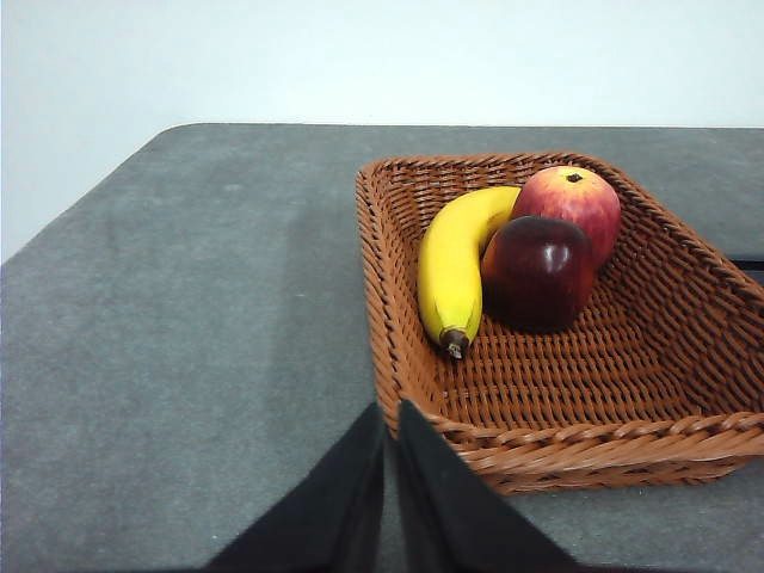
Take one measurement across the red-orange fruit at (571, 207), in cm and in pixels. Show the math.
Real size ≈ 6.9 cm
Edges: (527, 179), (617, 236)
Apparent size = sqrt((617 - 527)^2 + (236 - 179)^2) = 107 px
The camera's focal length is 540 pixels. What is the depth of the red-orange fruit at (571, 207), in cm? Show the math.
Distance = focal length * real size / apparent size = 540 * 6.9 / 107 = 34.8 cm
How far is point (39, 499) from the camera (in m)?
0.246
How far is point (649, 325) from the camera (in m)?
0.329
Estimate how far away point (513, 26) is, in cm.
66.8
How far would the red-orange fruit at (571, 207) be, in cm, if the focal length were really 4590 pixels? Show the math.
Distance = focal length * real size / apparent size = 4590 * 6.9 / 107 = 296.0 cm
